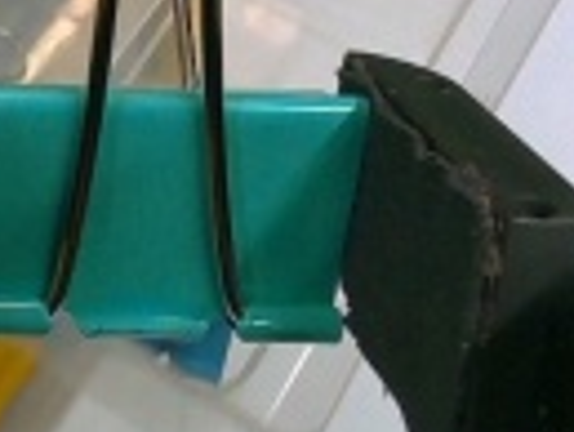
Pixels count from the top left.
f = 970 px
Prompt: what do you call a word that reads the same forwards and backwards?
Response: it's called a palindrome, like 'level'.

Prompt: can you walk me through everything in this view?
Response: a shiny teal binder clip with dark metal wire handles takes up the left and middle of the view. on the right there's a dark, rough-edged gripper finger right up against the clip's end. the background is blurry and pale, with a bit of yellow in the lower left and a patch of blue below the clip.

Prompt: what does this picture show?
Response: it's a close-up of a teal binder clip next to a dark, worn-looking gripper finger, with a blurry pale background behind them.

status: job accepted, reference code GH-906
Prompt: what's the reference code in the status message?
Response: the reference code is GH-906.

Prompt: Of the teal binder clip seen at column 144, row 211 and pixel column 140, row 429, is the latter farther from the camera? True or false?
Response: true

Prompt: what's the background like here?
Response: it's a blurry, mostly pale background with some whitish and grey strips.

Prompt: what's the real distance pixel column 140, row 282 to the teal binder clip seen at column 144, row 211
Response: 7 millimetres

